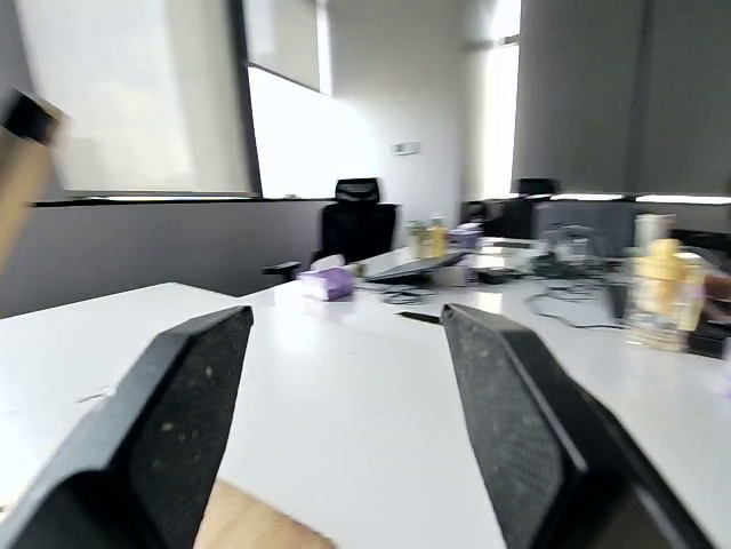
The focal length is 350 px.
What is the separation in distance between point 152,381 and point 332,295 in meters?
0.760

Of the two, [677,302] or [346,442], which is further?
[677,302]

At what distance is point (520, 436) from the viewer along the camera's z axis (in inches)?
2.42

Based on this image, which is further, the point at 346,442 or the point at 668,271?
the point at 668,271

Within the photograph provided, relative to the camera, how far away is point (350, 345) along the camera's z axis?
22.92 inches

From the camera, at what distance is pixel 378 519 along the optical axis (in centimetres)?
28.0

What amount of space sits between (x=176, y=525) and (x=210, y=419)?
19 mm

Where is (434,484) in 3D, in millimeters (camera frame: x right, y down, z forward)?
(66, 171, 312)

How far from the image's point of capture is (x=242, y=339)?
9.5cm

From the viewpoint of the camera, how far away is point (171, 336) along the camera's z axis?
0.237ft

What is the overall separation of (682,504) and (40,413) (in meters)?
0.563

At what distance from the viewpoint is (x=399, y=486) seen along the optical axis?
0.311m

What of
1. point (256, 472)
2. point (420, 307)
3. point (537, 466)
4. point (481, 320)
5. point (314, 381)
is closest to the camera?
point (537, 466)

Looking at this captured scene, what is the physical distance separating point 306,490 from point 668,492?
31.4 centimetres

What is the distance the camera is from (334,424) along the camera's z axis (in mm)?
390

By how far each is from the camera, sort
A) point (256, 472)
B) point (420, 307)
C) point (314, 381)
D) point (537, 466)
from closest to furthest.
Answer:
point (537, 466) → point (256, 472) → point (314, 381) → point (420, 307)

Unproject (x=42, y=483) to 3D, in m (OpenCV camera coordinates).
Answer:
(-0.045, 0.027, 0.048)

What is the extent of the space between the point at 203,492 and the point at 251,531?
0.213 meters

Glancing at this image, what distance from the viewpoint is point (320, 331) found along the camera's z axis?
642mm

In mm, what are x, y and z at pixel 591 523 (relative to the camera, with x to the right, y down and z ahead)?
(34, 34, 51)

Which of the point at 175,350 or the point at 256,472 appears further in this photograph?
the point at 256,472

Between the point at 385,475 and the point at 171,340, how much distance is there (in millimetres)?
303

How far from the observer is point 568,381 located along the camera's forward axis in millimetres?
61
